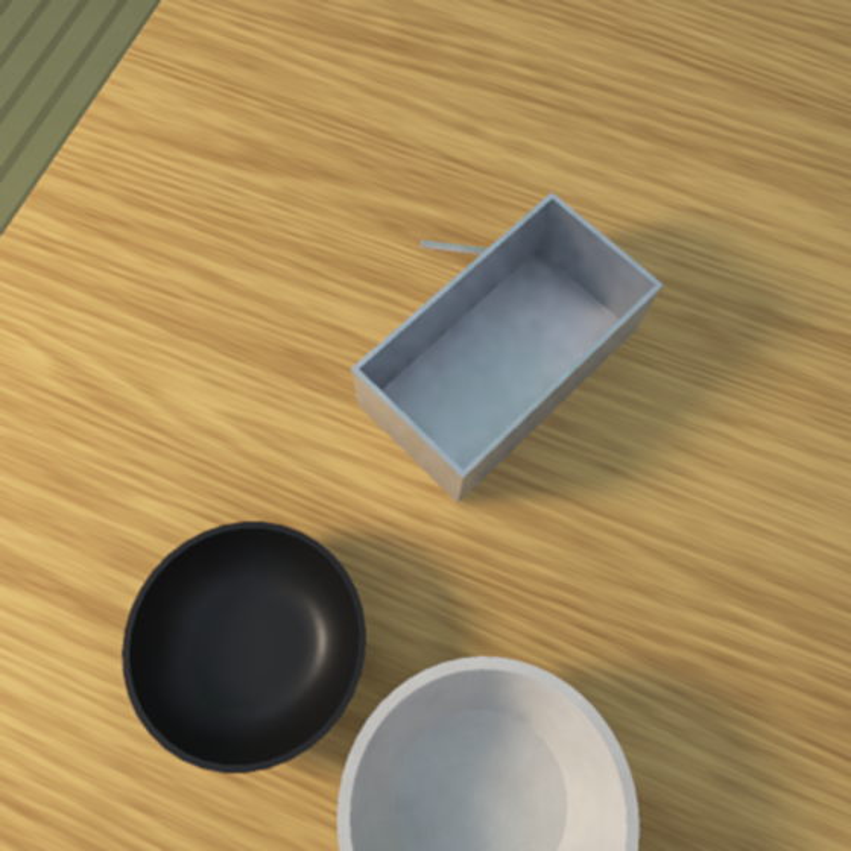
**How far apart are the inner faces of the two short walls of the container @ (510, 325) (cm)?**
13 centimeters

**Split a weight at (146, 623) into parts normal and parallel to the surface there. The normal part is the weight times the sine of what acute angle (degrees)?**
26 degrees

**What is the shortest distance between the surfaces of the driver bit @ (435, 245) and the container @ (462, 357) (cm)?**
1 centimeter

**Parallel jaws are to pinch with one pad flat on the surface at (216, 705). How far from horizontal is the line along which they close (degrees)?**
59 degrees

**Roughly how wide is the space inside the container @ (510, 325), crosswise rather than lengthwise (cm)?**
7 centimeters

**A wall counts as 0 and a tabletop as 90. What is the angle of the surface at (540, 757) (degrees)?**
90 degrees

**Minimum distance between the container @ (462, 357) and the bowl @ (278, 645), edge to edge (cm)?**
6 centimeters

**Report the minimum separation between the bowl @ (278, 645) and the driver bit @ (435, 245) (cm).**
17 centimeters

